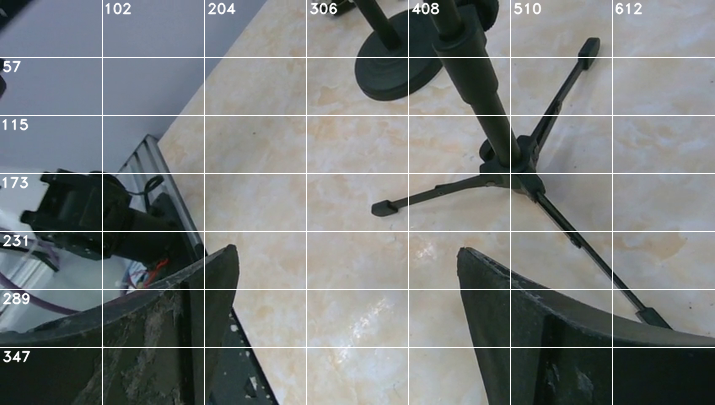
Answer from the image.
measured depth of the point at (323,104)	43.7 cm
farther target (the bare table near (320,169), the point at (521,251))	the bare table near (320,169)
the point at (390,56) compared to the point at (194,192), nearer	the point at (390,56)
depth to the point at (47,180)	37.6 cm
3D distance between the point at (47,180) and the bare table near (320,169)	28.5 cm
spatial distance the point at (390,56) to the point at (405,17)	5.3 cm
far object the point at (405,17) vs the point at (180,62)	the point at (180,62)
